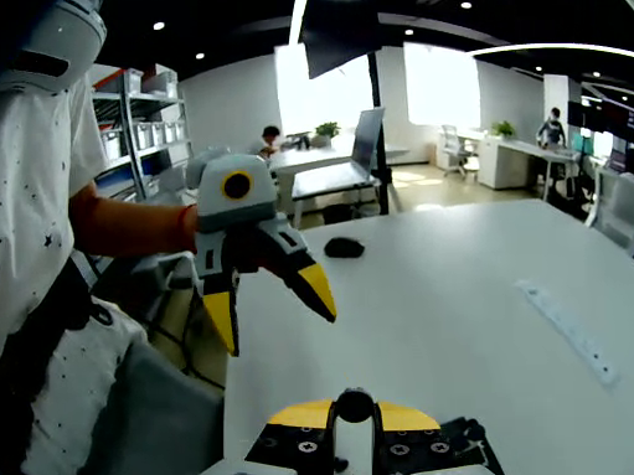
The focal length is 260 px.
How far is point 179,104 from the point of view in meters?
2.808

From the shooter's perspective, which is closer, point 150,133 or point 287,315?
point 287,315

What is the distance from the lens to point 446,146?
392.0 centimetres

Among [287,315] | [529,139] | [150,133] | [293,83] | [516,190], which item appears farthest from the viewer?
[529,139]

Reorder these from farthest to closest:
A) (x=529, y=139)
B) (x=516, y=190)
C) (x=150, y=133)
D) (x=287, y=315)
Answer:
1. (x=529, y=139)
2. (x=516, y=190)
3. (x=150, y=133)
4. (x=287, y=315)

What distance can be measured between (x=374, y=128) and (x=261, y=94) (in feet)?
12.303

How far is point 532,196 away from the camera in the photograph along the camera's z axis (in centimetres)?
291.0

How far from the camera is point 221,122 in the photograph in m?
3.894

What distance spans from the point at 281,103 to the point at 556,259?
426.7cm

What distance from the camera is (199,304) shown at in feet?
5.709

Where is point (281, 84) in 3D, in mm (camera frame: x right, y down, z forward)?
(-644, -2501, 3756)

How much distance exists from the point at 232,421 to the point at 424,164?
5.205 meters

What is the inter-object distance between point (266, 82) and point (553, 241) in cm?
434.8

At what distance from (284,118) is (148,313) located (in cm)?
353.9

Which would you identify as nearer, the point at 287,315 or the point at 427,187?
the point at 287,315

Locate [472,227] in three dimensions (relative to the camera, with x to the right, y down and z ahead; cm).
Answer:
(45.0, -4.2, 67.6)

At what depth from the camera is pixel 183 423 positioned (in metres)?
0.249

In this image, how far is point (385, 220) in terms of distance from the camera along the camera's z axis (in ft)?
2.598

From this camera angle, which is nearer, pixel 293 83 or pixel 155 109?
pixel 155 109

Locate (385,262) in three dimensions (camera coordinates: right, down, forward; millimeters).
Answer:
(155, 55, 581)

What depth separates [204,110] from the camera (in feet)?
12.392

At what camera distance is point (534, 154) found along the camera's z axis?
234.1cm

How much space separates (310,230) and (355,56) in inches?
22.02
